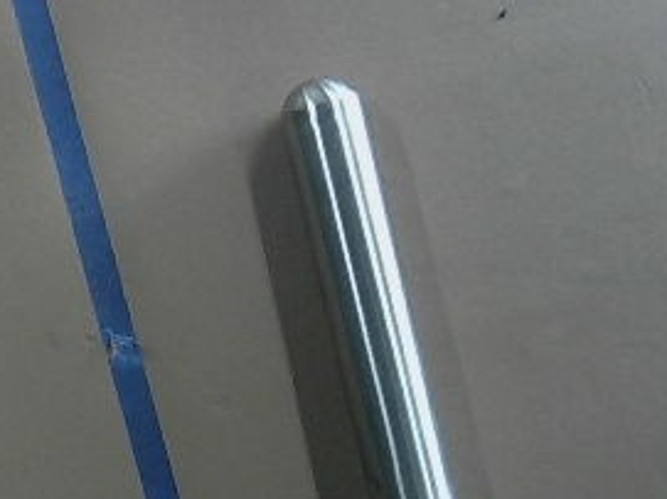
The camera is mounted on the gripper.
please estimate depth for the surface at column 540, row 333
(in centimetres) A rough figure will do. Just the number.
36
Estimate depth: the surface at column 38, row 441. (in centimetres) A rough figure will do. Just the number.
33
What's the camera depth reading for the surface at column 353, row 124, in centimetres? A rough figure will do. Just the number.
33
